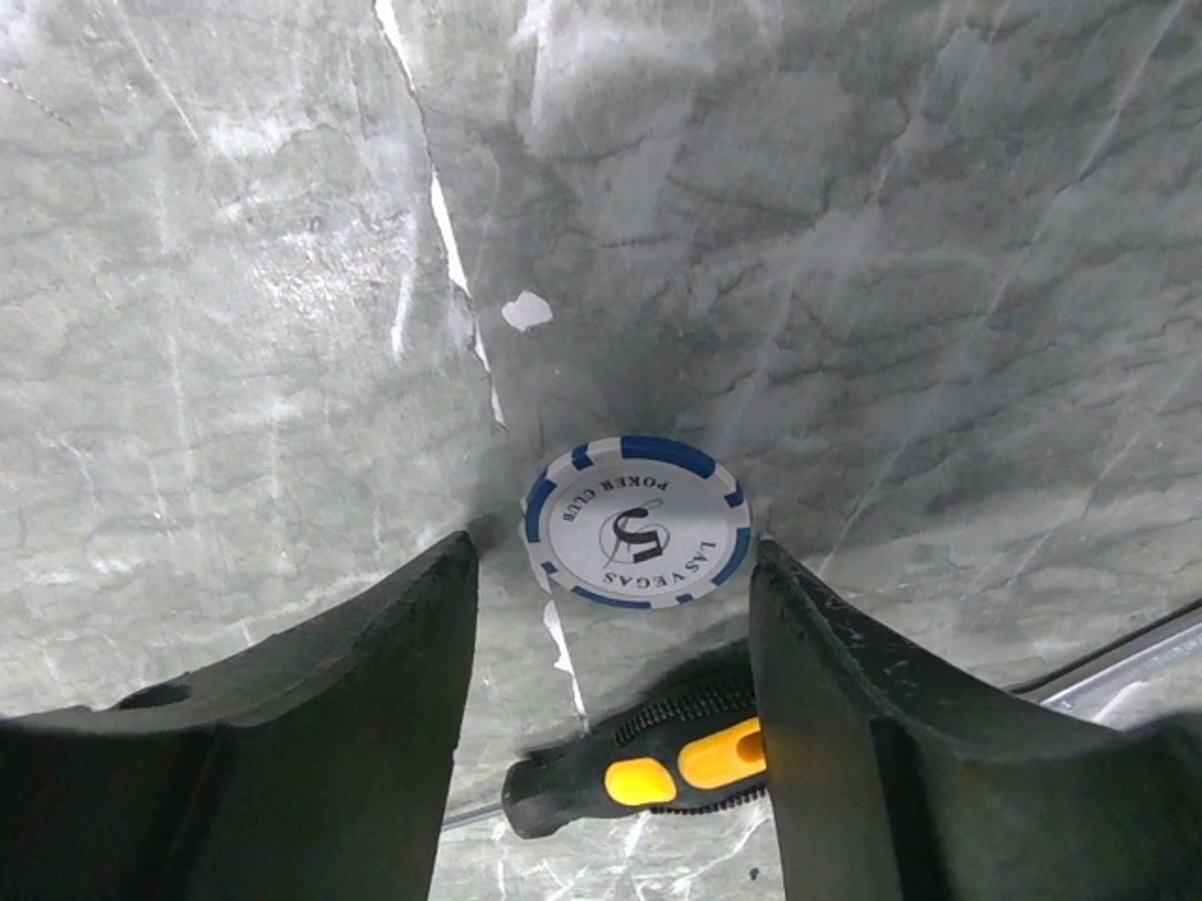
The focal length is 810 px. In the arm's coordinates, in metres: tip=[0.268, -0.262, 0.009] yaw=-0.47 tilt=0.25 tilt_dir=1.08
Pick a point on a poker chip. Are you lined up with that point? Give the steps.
Poker chip: pixel (635, 507)
Spot straight below the gripper: (614, 550)
Offset right in the image ≈ 0.003 m
Offset up in the image ≈ 0.013 m
Image right, in the arm's axes = (cos(yaw), sin(yaw)) = (cos(-0.47), sin(-0.47)) = (0.892, -0.453)
Image up, in the arm's axes = (-sin(yaw), cos(yaw)) = (0.453, 0.892)
Move = offset right × image right + offset up × image up = 0.003 × (0.892, -0.453) + 0.013 × (0.453, 0.892) = (0.009, 0.010) m
New position = tip + move = (0.268, -0.262) + (0.009, 0.010) = (0.277, -0.252) m
Distance to move = √(0.009² + 0.010²) = 0.013 m
Lined up (within 0.02 m)? 0.013 < 0.02, so yes
